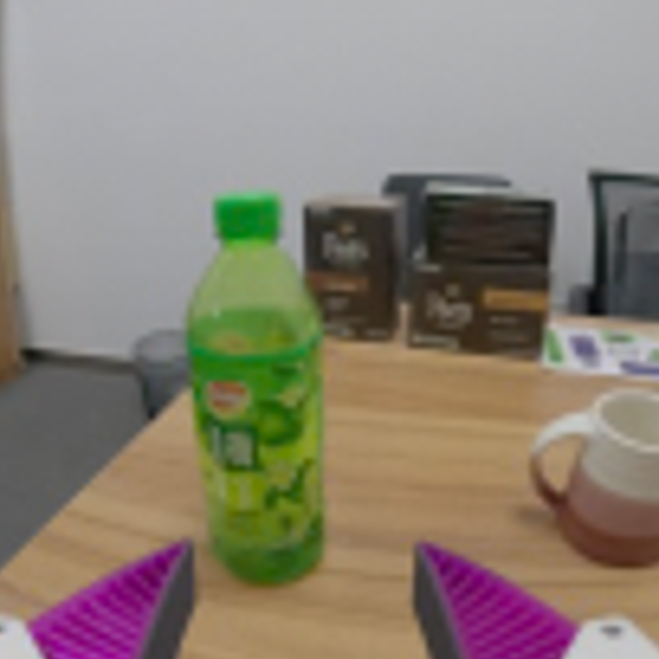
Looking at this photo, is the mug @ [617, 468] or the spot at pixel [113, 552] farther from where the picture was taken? the spot at pixel [113, 552]
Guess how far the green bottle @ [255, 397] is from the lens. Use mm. 237 mm
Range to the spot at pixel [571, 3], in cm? 138.3 cm
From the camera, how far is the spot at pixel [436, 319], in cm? 56.7 cm
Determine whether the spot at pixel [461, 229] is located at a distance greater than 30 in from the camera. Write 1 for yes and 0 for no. 0
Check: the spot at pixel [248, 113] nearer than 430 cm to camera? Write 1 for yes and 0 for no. 1
